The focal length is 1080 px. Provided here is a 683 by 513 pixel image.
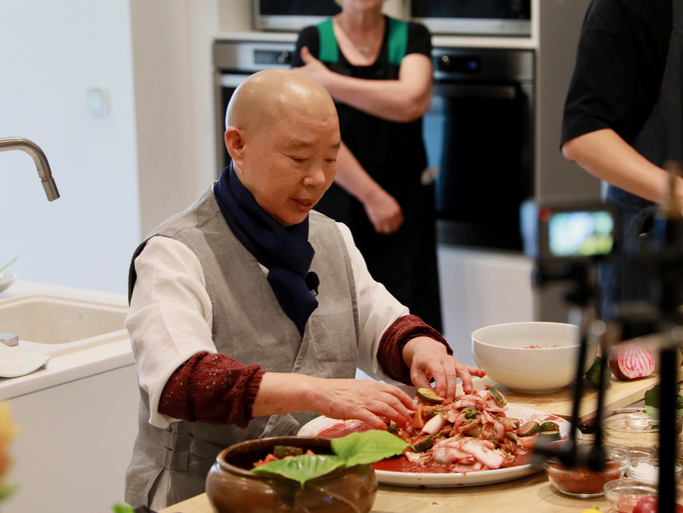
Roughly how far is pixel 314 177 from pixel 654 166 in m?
1.01

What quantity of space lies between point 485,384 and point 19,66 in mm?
3115

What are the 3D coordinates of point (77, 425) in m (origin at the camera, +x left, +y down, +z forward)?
(0.55, 0.35, 2.28)

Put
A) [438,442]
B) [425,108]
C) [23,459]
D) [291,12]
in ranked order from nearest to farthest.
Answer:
[438,442]
[23,459]
[425,108]
[291,12]

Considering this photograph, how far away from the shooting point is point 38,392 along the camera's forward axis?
85.5 inches

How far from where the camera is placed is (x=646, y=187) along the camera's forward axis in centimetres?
228

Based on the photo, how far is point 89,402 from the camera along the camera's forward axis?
7.53ft

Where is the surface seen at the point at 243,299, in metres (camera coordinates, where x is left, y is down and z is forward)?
(0.15, 0.07, 1.67)

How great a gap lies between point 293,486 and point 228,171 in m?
0.70

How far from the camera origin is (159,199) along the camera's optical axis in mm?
4195

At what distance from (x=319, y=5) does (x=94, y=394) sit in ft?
7.00

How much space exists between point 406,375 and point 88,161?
272 cm

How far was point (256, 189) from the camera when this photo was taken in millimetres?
1680

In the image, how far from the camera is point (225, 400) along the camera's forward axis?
1.42 m

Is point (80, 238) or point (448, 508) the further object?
point (80, 238)

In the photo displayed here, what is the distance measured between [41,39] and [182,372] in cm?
315

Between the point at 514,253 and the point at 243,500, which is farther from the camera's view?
the point at 514,253

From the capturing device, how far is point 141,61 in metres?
4.06

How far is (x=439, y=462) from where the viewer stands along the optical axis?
1397 mm

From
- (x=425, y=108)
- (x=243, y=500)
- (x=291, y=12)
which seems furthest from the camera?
(x=291, y=12)

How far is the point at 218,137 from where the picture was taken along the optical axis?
4.23 meters

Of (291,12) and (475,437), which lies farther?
(291,12)

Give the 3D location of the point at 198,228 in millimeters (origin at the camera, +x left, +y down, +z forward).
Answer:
(220, -43, 1679)
